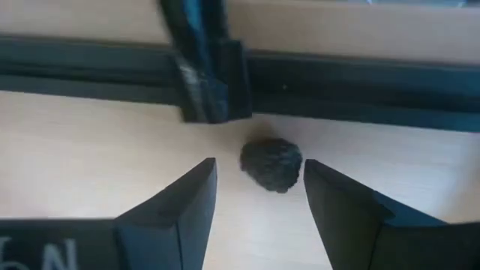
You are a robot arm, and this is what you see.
How far sideways must you move the gripper to be aligned with the black frame rail at pixel [152, 73]? Roughly is fine. Answer: Looks like 4 cm to the left.
how should u move the fingers to reach the dark round berry at pixel [271, 164] (side, height, depth)
Roughly is fine. Answer: Approximately 0 cm to the right, 1 cm up and 1 cm back.
My camera shows the black frame rail at pixel [152, 73]; should I move up or down in this frame to point straight at it? Answer: Up, in its own frame.
